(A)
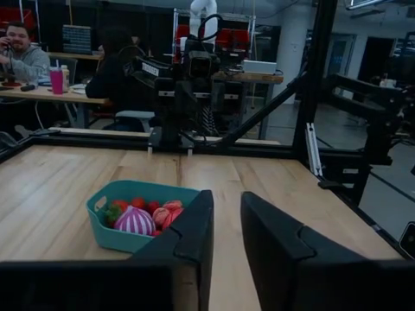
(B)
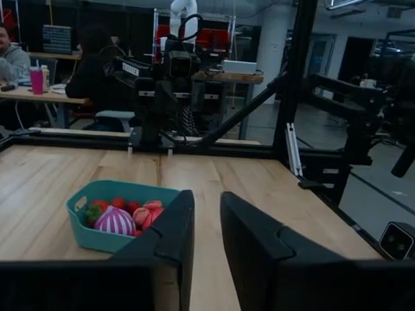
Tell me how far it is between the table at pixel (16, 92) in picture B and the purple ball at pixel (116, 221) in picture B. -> Around 215.7 centimeters.
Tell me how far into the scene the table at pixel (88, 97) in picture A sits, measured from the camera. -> Around 204.3 centimeters.
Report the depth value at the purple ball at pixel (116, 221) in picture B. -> Around 35.8 centimeters.
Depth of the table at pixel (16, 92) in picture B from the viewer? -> Around 197.6 centimeters.
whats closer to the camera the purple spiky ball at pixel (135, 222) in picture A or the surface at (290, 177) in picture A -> The purple spiky ball at pixel (135, 222) in picture A.
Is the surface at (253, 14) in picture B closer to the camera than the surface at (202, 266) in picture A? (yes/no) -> No.
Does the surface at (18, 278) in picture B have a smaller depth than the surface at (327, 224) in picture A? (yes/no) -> Yes.
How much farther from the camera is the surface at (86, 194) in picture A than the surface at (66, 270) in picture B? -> 47.2 centimeters.
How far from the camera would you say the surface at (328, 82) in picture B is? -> Around 77.0 centimeters.
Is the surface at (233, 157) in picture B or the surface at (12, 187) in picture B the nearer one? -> The surface at (12, 187) in picture B.
